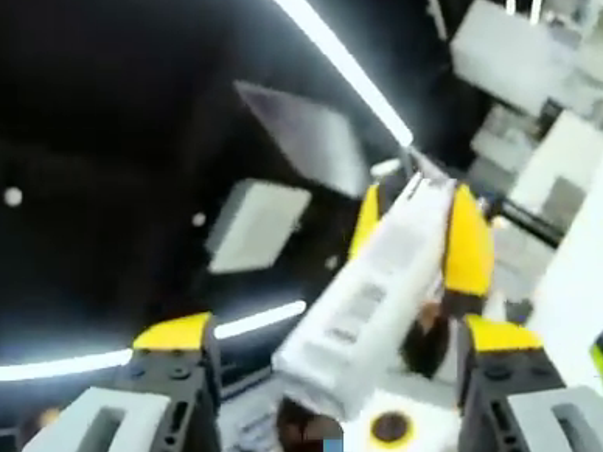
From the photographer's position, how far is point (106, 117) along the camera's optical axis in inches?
68.63

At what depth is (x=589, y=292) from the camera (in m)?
0.26

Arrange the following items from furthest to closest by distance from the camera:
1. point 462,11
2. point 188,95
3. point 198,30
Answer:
point 462,11 → point 188,95 → point 198,30

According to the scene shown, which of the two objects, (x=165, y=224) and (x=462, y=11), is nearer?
(x=165, y=224)

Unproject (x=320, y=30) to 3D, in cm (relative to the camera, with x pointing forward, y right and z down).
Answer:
(212.5, 11.4, -143.2)

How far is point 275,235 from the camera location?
3.47 metres

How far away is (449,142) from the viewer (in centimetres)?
495.9

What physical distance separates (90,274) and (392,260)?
276.0cm

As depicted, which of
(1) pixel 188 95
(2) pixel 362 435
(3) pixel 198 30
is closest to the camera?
(2) pixel 362 435

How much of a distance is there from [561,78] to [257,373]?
6.64m

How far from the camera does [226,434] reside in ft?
14.25

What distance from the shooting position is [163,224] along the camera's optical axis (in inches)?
101.31

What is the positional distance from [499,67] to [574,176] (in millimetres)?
2685

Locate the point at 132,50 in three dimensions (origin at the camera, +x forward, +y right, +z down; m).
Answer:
(1.602, -1.059, -0.999)

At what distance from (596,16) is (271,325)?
5.71 m

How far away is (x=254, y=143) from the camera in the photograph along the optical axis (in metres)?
2.79

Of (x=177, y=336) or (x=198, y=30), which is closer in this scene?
(x=177, y=336)

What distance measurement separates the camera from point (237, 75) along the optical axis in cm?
225.0

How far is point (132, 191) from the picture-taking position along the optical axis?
2.19 metres

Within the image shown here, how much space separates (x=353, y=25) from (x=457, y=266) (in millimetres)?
3204

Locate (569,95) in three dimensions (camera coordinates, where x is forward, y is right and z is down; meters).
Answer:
(2.475, 2.869, -1.316)

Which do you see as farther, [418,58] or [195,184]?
[418,58]

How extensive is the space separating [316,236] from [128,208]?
2739mm
